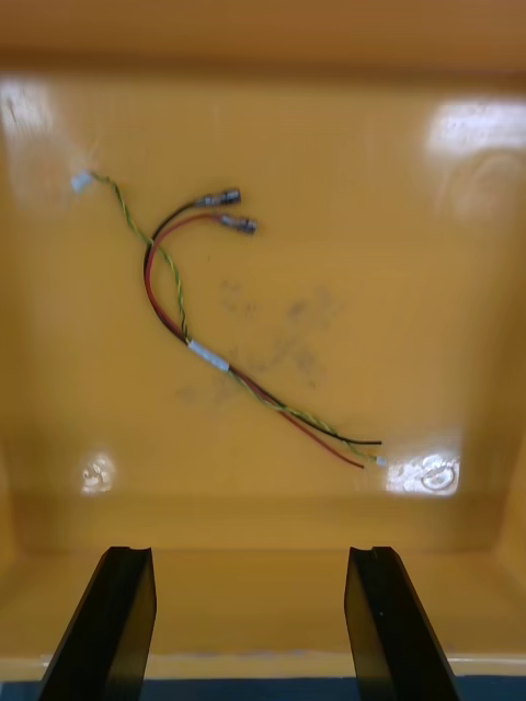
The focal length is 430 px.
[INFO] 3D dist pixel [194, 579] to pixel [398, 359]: 0.17 m
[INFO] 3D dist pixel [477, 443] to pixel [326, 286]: 0.13 m
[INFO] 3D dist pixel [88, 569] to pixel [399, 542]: 0.19 m
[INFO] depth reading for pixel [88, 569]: 0.25 m
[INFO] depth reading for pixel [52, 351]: 0.22 m
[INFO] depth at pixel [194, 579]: 0.25 m
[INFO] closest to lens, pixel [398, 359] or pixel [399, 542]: pixel [398, 359]
